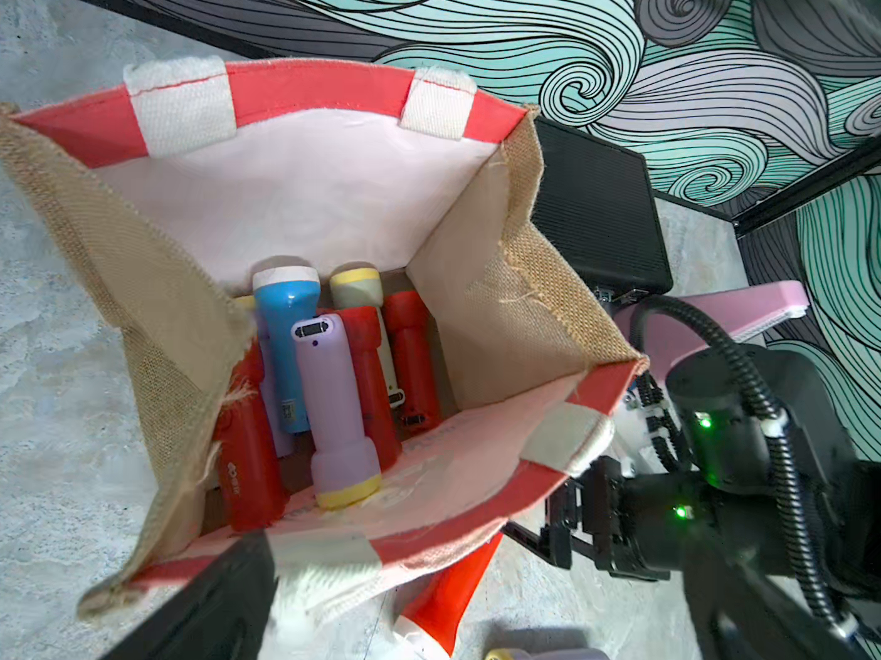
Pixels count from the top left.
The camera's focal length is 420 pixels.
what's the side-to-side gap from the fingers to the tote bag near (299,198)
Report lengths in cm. 11.9 cm to the left
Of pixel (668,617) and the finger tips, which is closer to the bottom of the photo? pixel (668,617)
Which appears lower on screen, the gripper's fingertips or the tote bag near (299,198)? the gripper's fingertips
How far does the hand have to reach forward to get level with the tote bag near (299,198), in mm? 222 mm
